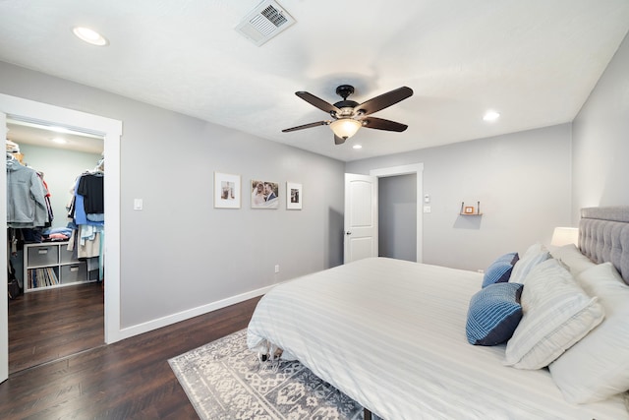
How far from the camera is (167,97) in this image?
2.34 metres

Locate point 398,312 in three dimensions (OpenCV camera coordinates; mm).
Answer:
(532, 647, 1500)

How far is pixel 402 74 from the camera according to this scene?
6.20 ft

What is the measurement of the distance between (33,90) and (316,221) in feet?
12.0

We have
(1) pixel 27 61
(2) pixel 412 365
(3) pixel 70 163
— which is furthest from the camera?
(3) pixel 70 163

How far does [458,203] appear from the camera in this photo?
3691 millimetres

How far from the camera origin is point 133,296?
7.90 feet

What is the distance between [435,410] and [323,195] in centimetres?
381

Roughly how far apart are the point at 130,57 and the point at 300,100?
1.36 meters

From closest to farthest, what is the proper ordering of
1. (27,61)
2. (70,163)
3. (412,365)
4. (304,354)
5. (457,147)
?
(412,365) → (304,354) → (27,61) → (457,147) → (70,163)

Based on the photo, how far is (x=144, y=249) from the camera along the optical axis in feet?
8.14

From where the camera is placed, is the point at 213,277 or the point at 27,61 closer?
the point at 27,61

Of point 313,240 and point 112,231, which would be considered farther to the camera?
point 313,240

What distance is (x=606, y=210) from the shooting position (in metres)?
1.56

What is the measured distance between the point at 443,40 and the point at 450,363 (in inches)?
72.0

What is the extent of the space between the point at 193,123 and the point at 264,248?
6.31 feet

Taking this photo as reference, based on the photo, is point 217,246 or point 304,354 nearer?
point 304,354

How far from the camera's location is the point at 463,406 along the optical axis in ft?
3.06

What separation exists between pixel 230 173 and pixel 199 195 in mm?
508

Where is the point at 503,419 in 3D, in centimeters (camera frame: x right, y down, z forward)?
(67, 74, 84)

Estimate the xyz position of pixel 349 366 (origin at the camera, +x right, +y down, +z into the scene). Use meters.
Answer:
(0.19, 0.84, 1.27)

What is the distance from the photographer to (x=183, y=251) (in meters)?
2.76

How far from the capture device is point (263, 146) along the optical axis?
3.58 meters
